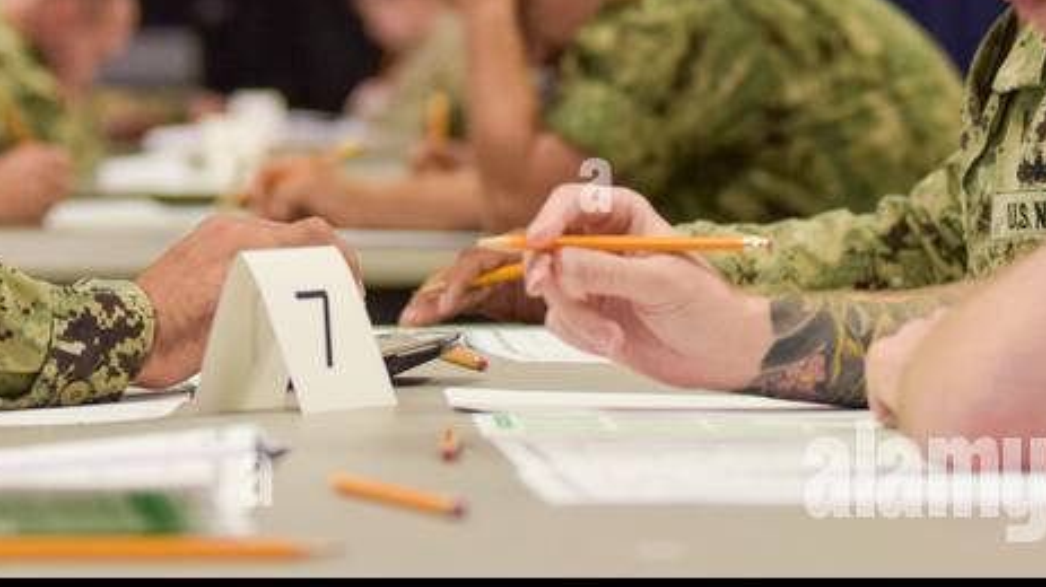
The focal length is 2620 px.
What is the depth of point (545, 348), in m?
2.289
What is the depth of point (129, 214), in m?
4.402
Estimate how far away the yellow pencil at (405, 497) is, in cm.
136.9
